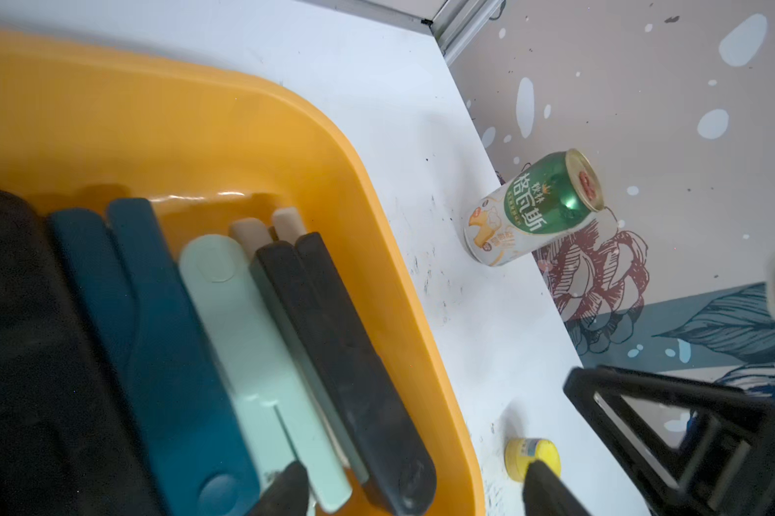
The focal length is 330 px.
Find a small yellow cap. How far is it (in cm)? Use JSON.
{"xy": [521, 448], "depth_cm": 28.1}
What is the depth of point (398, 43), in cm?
36.1
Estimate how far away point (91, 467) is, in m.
0.12
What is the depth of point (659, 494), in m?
0.14
